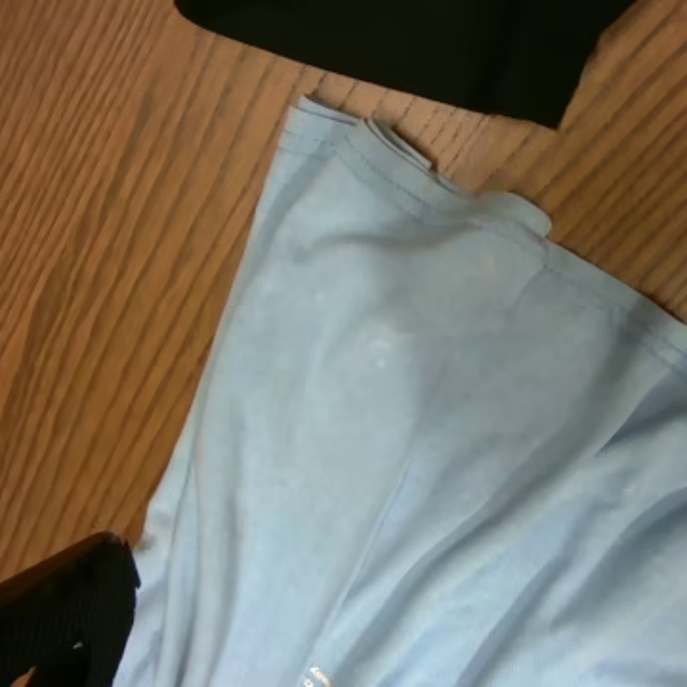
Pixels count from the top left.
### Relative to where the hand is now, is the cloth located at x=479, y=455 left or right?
It's right for the cloth located at x=479, y=455.

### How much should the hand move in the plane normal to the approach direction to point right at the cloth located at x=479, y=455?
Go 0.024 m right and 0.084 m down.

